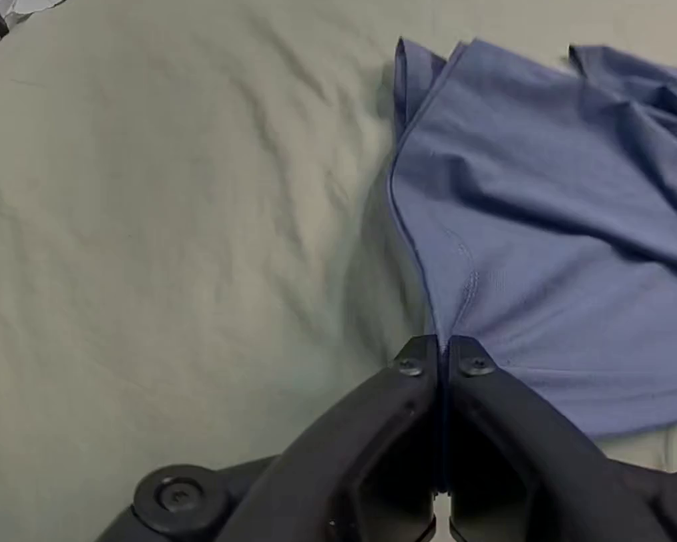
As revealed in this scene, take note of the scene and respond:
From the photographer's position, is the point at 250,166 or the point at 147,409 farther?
the point at 250,166

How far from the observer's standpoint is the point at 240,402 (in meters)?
0.19

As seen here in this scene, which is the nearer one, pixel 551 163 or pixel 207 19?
pixel 551 163

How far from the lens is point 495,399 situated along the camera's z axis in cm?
7.8

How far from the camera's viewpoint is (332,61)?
256mm

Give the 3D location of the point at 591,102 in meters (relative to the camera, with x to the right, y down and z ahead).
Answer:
(0.178, -0.115, 0.206)

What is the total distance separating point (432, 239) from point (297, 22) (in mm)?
232

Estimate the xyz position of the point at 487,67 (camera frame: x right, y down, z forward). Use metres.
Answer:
(0.099, -0.139, 0.218)

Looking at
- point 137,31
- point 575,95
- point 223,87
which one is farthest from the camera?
point 137,31

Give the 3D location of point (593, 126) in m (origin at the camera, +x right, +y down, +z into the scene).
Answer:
(0.175, -0.095, 0.205)

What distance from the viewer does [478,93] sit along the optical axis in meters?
0.22

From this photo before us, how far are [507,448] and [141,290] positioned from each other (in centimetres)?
20.4

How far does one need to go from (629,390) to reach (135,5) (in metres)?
0.55

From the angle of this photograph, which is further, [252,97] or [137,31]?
[137,31]

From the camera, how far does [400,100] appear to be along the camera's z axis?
0.754 feet

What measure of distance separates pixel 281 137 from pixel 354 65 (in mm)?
83

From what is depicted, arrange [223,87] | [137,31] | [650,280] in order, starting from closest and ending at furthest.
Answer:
[650,280]
[223,87]
[137,31]

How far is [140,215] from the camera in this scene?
224mm

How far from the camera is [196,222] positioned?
0.22 meters

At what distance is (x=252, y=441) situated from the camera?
0.18 m

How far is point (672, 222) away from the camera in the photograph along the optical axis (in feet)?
0.58

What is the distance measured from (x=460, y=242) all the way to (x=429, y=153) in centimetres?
5.5

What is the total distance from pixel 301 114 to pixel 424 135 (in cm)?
8.8
